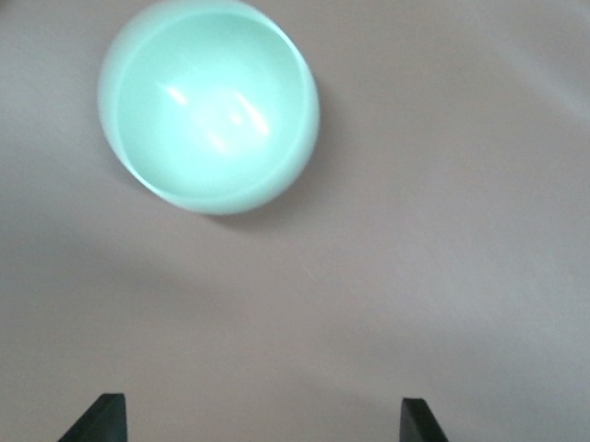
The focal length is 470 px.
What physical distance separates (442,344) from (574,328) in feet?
0.354

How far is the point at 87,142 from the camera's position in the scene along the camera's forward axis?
1.168ft

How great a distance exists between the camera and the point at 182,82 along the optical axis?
13.54 inches

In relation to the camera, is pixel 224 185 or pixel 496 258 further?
pixel 496 258

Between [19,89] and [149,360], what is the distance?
0.229 meters

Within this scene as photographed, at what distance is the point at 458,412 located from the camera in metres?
0.360

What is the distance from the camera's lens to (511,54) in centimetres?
37.0

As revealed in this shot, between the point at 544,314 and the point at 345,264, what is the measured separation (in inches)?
6.48

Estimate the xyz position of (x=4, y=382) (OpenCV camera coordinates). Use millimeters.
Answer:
(-224, 124, 348)

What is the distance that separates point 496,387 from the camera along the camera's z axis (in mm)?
362

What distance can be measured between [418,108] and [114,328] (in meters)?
0.290

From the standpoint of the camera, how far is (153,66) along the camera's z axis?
1.075 feet

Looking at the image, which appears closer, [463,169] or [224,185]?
[224,185]

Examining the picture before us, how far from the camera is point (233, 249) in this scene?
0.357 m

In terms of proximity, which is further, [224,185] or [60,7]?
[60,7]

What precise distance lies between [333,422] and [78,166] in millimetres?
279

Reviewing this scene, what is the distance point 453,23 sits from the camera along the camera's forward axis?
36.9 cm

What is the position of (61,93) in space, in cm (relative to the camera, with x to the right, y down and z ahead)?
(-17.7, -9.7, 35.6)

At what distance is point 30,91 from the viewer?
1.166 ft

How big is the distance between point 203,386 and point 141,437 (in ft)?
0.208

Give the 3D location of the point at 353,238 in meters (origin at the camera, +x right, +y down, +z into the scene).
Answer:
(0.045, 0.014, 0.361)
